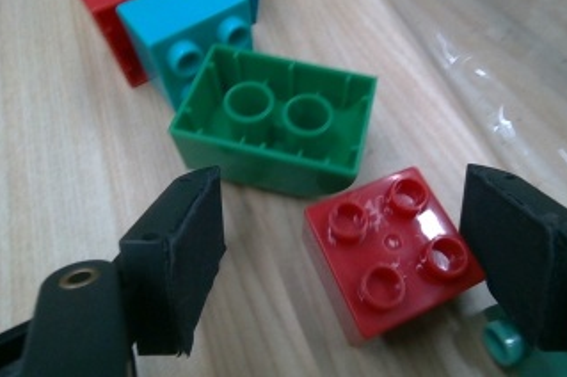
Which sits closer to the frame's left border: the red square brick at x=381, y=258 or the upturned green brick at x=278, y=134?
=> the upturned green brick
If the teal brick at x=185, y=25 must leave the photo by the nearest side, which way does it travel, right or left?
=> left
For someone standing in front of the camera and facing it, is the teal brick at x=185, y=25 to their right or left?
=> right
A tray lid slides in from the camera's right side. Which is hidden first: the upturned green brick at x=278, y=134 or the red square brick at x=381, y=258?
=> the red square brick
